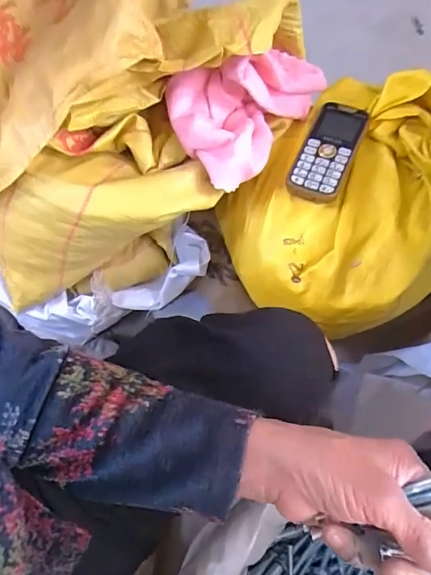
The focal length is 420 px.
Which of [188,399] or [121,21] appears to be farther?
[121,21]

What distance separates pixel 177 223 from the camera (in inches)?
21.82

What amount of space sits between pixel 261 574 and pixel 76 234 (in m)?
0.41

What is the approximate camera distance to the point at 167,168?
471mm

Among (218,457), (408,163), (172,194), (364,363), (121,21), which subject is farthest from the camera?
(364,363)

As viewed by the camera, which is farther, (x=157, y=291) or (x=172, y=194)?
(x=157, y=291)

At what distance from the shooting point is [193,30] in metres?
0.46

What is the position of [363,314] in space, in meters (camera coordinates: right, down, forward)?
(0.161, 0.030, 0.456)

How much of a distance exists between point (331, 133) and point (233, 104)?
0.374 feet

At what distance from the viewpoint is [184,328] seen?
370 millimetres

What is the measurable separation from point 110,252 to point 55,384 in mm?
241

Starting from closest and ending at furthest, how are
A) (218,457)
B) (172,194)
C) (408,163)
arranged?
(218,457)
(172,194)
(408,163)

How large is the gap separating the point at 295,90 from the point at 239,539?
479 millimetres

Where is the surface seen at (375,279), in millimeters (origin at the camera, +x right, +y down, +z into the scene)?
(165, -7, 435)

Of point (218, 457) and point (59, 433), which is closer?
point (218, 457)

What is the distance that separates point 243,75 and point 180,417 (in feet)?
1.14

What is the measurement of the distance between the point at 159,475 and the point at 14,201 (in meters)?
0.34

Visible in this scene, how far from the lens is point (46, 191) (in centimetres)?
44.6

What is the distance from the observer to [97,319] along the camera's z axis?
57.1cm

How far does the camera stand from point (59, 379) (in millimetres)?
315

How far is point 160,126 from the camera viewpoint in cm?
47.6

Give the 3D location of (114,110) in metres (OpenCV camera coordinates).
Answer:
(-0.106, -0.186, 0.457)

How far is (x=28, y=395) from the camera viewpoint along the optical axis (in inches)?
12.07
